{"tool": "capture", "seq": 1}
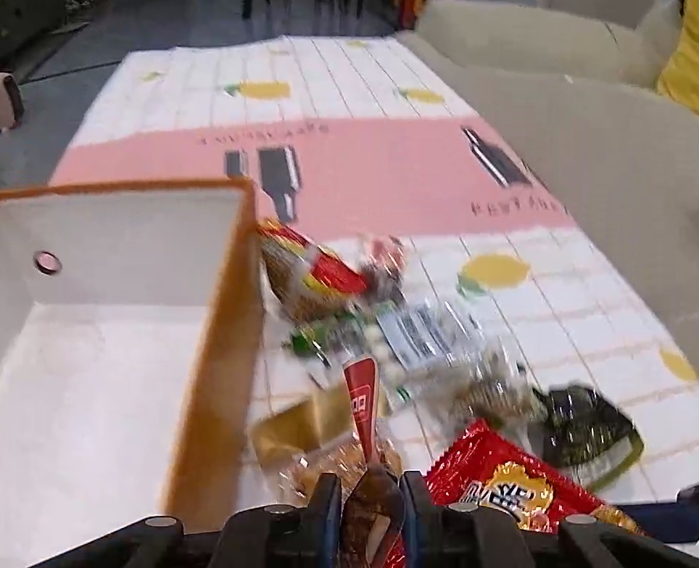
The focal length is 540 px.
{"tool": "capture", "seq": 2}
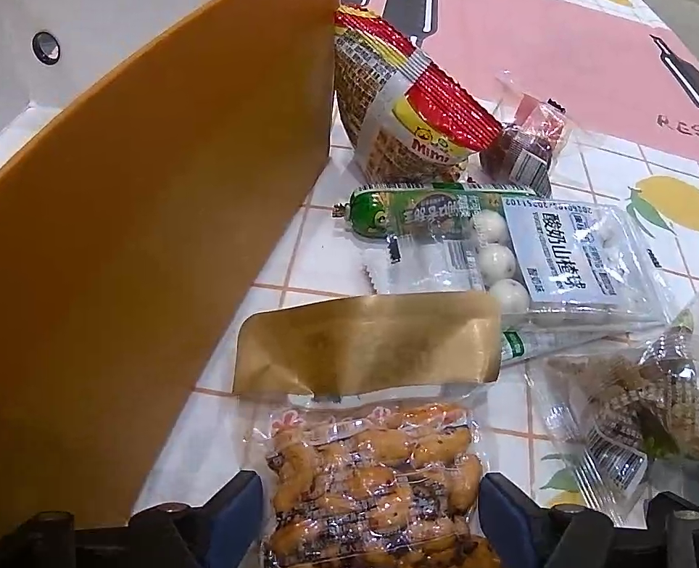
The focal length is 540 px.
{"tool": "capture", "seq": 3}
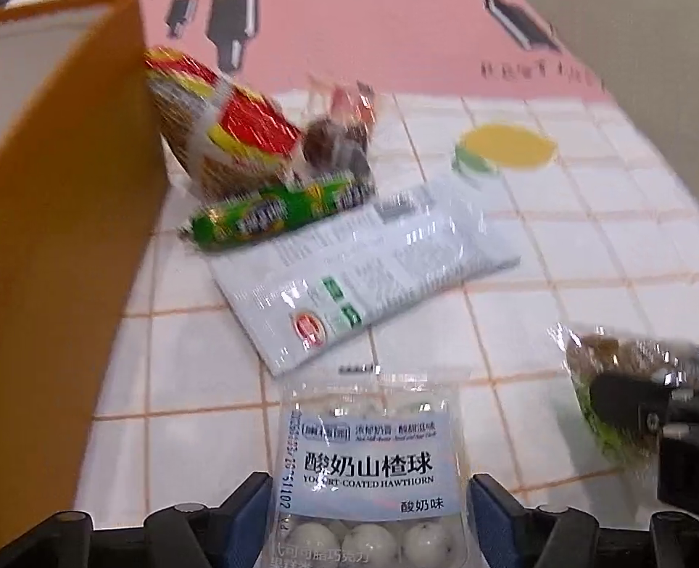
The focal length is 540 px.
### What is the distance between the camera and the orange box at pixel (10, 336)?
Approx. 13.5 centimetres.

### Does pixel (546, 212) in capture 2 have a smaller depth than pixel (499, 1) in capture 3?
Yep.

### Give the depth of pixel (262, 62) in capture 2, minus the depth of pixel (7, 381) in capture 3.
2.4 centimetres.

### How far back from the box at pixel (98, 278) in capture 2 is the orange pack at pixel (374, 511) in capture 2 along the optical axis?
Approx. 2.5 centimetres.

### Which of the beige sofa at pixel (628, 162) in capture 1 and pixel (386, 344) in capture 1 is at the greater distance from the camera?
The beige sofa at pixel (628, 162) in capture 1.

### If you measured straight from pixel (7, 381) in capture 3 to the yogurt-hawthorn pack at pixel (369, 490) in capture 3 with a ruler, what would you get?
Approx. 11.0 centimetres.

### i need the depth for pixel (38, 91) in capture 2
Approx. 28.5 centimetres.

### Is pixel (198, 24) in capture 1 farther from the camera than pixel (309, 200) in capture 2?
Yep.

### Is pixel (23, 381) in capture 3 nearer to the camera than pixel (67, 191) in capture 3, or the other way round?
Pixel (23, 381) in capture 3.

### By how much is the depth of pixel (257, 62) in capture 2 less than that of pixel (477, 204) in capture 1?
40.4 centimetres.

